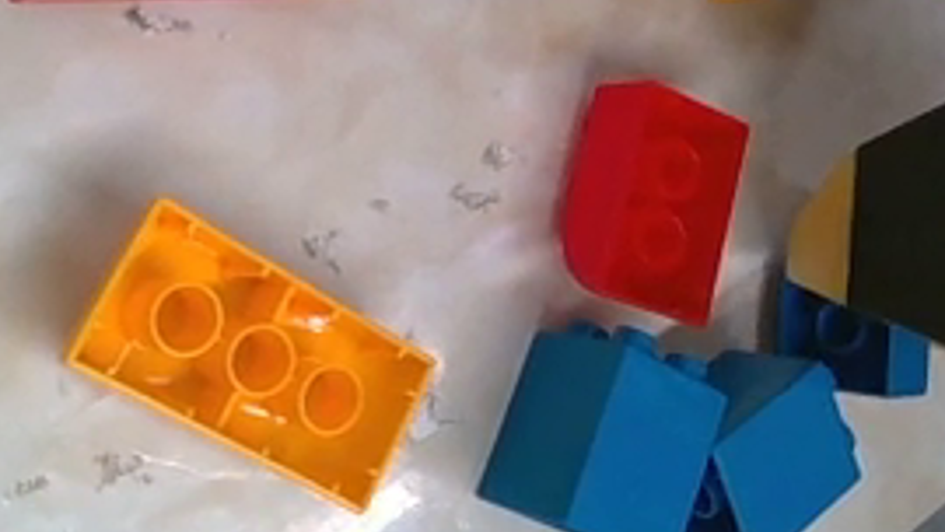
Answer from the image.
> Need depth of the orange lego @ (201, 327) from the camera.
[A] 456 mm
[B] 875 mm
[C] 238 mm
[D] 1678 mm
C
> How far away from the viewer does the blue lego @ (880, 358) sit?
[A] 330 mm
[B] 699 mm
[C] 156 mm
A
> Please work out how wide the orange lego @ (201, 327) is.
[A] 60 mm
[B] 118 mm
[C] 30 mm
C
